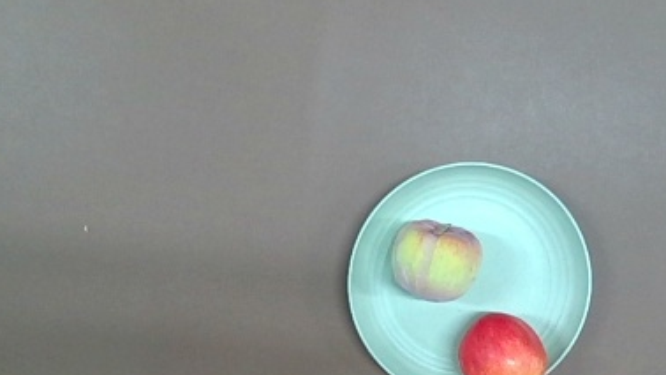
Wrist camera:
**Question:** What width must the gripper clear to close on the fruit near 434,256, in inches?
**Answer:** 3.0 inches

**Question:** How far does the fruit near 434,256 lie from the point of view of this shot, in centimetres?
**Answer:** 57.7 centimetres

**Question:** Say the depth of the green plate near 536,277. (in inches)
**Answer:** 25.4 inches

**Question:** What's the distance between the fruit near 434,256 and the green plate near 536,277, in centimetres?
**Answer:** 12.2 centimetres

